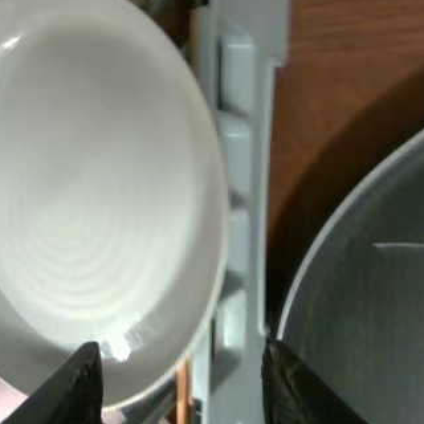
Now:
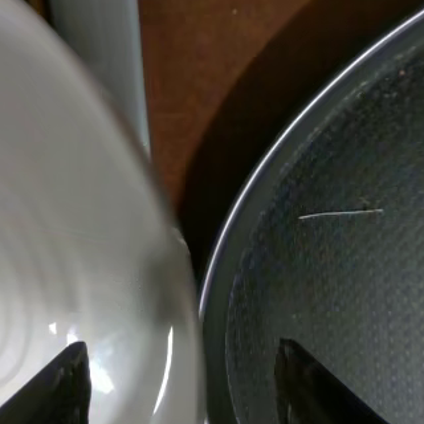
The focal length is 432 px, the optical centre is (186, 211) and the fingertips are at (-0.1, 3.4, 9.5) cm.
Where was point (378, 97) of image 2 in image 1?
out of view
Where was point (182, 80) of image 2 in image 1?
[291, 131]
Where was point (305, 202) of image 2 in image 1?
[381, 232]
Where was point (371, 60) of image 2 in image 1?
out of view
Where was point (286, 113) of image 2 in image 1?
[372, 162]
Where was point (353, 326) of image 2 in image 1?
[414, 343]
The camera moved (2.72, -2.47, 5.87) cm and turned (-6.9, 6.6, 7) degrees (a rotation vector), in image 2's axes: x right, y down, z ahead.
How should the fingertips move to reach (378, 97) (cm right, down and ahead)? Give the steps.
In image 1: out of view, so can't triangulate
Depth ≈ 17.2 cm
Right of the camera = (x − centre x) × depth / focal length = (378 − 186) × 17.2 / 432 = 7.6 cm
Down from the camera = (y − centre y) × depth / focal length = (97 − 211) × 17.2 / 432 = -4.5 cm
Offset = (right, down, depth) − fingertips = (7.6, -4.5, 17.2) − (-0.1, 3.4, 9.5) = (7.7, -7.9, 7.7) cm
Is that point where the fingertips would close? no
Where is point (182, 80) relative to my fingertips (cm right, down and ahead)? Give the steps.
In image 1: (291, 131)
Lens distortion: small
Without the rotation = (291, 131) rotated by (6.9, -6.6, -7) degrees = (228, 68)
Parallax in x = 228 − 182 = 46 px
Pixels from centre = 228 − 186 = 42 px
Depth = (focal length × move right − pixels from centre × move ahead) / parallax = (432 × 2.72 − 42 × 5.87) / 46 = (1175.04 − 246.54) / 46 = 928.5 / 46 = 20.2 cm
Right of the camera = (x − centre x) × depth / focal length = (182 − 186) × 20.2 / 432 = -0.2 cm
Down from the camera = (y − centre y) × depth / focal length = (80 − 211) × 20.2 / 432 = -6.1 cm
Offset = (right, down, depth) − fingertips = (-0.2, -6.1, 20.2) − (-0.1, 3.4, 9.5) = (-0.1, -9.5, 10.7) cm
Is that point where the fingertips would close? no
